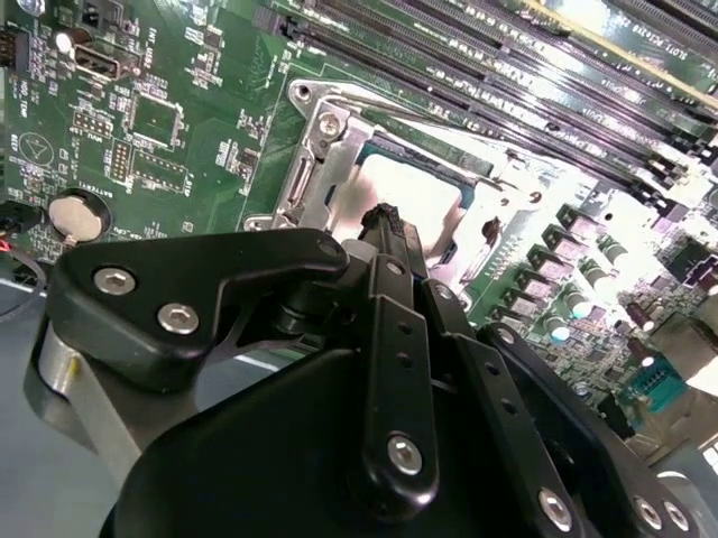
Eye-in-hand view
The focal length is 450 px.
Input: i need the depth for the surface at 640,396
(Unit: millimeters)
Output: ~223 mm.
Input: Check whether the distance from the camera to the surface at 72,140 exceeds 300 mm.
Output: No.
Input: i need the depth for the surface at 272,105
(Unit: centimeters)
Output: ~15.6 cm.
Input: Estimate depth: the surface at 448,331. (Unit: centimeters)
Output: ~10.9 cm.
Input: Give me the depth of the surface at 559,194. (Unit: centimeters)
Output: ~17.1 cm.
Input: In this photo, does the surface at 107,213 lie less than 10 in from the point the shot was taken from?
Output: Yes.
